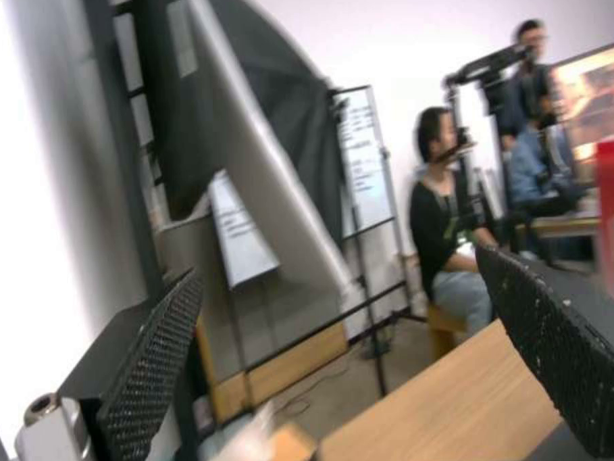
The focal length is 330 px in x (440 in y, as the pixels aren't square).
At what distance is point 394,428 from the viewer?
551mm

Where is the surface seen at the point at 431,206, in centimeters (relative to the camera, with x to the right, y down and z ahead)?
(59.0, -8.4, 154.5)

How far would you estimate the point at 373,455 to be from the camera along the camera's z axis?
1.664ft

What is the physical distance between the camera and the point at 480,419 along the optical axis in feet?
1.729

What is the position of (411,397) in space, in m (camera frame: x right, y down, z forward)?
(0.196, 0.235, 0.613)

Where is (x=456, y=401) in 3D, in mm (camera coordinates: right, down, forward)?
(265, 228, 576)

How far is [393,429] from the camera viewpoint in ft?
1.799

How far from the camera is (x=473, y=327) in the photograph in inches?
56.46

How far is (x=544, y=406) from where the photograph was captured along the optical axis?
51.9 cm

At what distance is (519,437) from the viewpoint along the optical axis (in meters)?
0.480

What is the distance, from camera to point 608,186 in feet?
1.338

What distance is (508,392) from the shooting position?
22.38 inches

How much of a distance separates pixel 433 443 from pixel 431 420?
0.154ft
